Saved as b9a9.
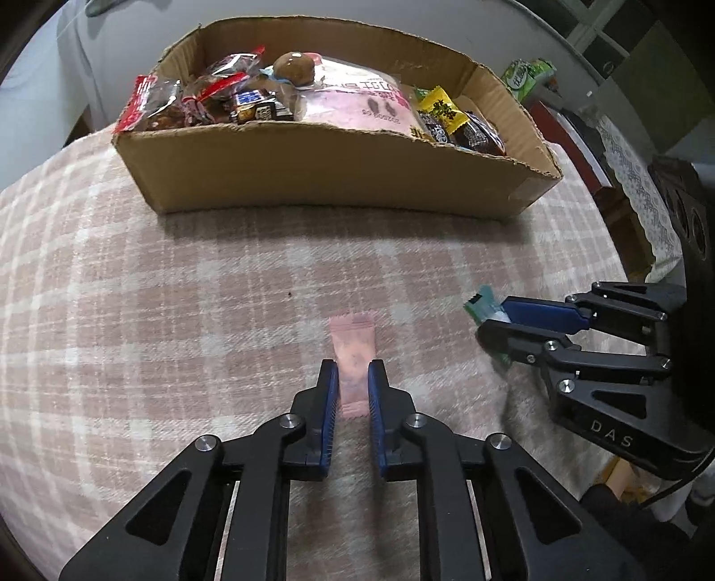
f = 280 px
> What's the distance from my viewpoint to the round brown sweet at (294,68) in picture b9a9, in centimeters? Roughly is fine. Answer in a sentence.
The round brown sweet at (294,68) in picture b9a9 lies at roughly 12 cm from the camera.
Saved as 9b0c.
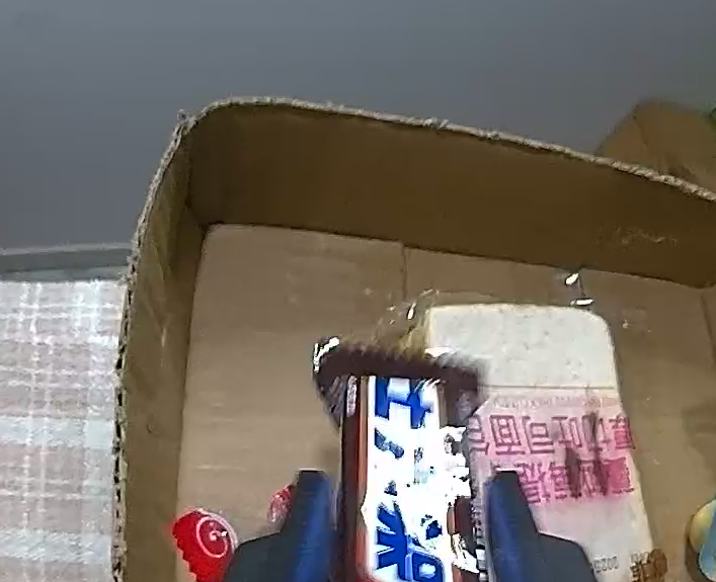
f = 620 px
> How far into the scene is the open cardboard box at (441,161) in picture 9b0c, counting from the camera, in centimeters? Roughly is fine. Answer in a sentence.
The camera sees the open cardboard box at (441,161) in picture 9b0c at a depth of 21 cm.
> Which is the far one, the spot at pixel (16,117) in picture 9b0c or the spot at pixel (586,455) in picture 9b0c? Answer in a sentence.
Of the spot at pixel (16,117) in picture 9b0c and the spot at pixel (586,455) in picture 9b0c, the more distant from the viewpoint is the spot at pixel (16,117) in picture 9b0c.
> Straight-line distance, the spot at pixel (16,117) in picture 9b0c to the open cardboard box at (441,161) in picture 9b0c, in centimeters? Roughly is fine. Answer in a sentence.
The spot at pixel (16,117) in picture 9b0c and the open cardboard box at (441,161) in picture 9b0c are 62 cm apart.
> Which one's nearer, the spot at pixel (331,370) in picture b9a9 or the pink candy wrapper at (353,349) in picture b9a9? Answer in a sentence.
Of the spot at pixel (331,370) in picture b9a9 and the pink candy wrapper at (353,349) in picture b9a9, the one in front from the camera's view is the spot at pixel (331,370) in picture b9a9.
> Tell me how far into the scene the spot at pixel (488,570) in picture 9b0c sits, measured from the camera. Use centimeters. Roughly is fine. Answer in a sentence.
The estimated depth of the spot at pixel (488,570) in picture 9b0c from the camera is 10 cm.
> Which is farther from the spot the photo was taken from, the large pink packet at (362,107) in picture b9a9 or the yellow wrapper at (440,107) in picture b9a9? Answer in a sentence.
Comparing the large pink packet at (362,107) in picture b9a9 with the yellow wrapper at (440,107) in picture b9a9, the object at greater depth is the yellow wrapper.
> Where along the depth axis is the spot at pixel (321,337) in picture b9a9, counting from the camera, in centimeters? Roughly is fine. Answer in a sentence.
In camera coordinates, the spot at pixel (321,337) in picture b9a9 has a depth of 13 cm.
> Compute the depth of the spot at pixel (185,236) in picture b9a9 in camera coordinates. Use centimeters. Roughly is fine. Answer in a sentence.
The distance between the lens and the spot at pixel (185,236) in picture b9a9 is 13 cm.
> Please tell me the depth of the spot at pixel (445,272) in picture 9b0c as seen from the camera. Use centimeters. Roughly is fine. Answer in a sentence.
In camera coordinates, the spot at pixel (445,272) in picture 9b0c has a depth of 25 cm.
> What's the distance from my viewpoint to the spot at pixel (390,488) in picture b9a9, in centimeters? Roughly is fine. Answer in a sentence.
The depth of the spot at pixel (390,488) in picture b9a9 is 11 cm.
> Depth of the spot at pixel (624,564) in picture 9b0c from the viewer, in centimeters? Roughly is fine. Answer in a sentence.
Relative to the camera, the spot at pixel (624,564) in picture 9b0c sits at a depth of 17 cm.
